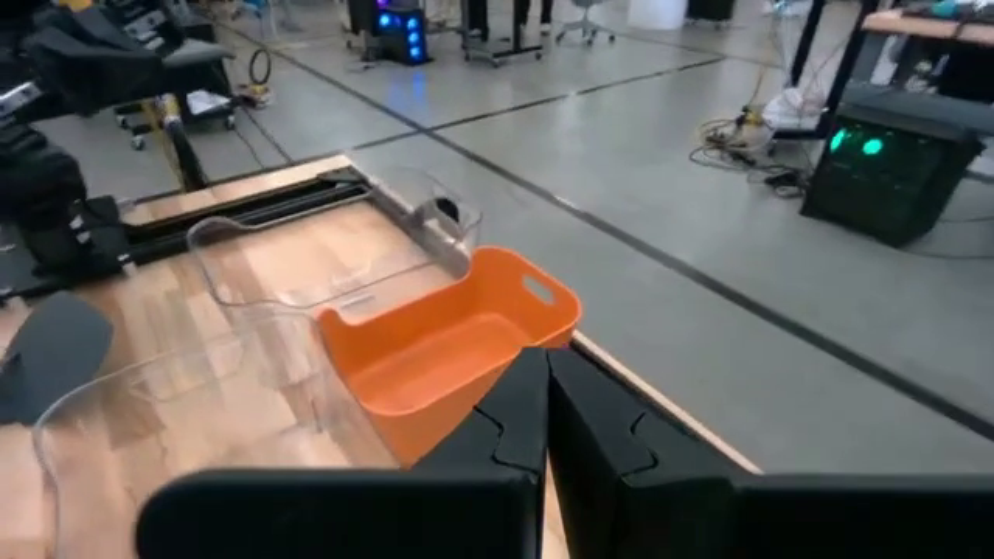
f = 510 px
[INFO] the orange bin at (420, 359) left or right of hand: left
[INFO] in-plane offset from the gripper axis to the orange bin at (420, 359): 9 centimetres left / 19 centimetres down
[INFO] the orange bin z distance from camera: 49 centimetres
